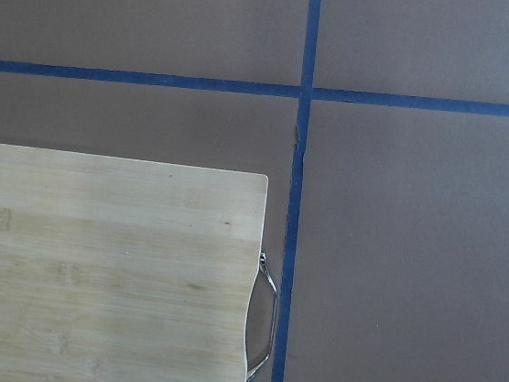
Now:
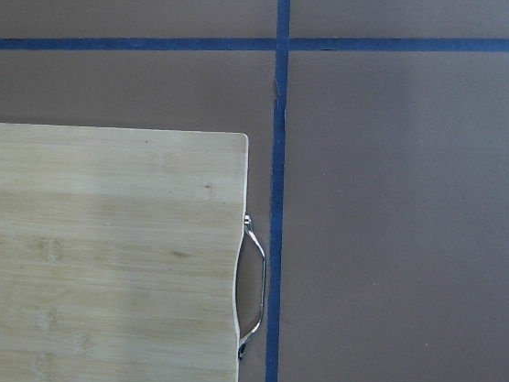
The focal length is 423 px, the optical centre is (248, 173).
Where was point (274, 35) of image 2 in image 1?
[298, 83]
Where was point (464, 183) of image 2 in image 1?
[466, 236]
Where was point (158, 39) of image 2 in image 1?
[188, 78]
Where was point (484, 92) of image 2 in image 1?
[489, 153]
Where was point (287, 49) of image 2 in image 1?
[310, 97]
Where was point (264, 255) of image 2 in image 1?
[275, 291]
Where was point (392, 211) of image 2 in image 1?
[398, 257]
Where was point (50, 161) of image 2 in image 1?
[74, 188]
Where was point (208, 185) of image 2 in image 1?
[227, 222]
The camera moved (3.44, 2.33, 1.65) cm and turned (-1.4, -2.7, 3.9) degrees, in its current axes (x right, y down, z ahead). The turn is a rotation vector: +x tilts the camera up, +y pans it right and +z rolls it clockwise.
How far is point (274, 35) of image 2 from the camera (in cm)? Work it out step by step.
Same point in image 1: (298, 83)
Lens distortion: small
With the camera's turn undone = (298, 83) rotated by (1.4, 2.7, -3.9) degrees = (312, 68)
Shift in x = 312 − 274 = 38 px
Pixels from centre = 312 − 248 = 64 px
Depth = (focal length × move right − pixels from centre × move ahead) / shift = (423 × 3.44 − 64 × 1.65) / 38 = (1455.12 − 105.6) / 38 = 1349.52 / 38 = 35.5 cm
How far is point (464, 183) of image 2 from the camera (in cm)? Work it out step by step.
Same point in image 1: (466, 236)
Lens distortion: small
With the camera's turn undone = (466, 236) rotated by (1.4, 2.7, -3.9) degrees = (495, 211)
Shift in x = 495 − 464 = 31 px
Pixels from centre = 495 − 248 = 247 px
Depth = (focal length × move right − pixels from centre × move ahead) / shift = (423 × 3.44 − 247 × 1.65) / 31 = (1455.12 − 407.55) / 31 = 1047.57 / 31 = 33.8 cm
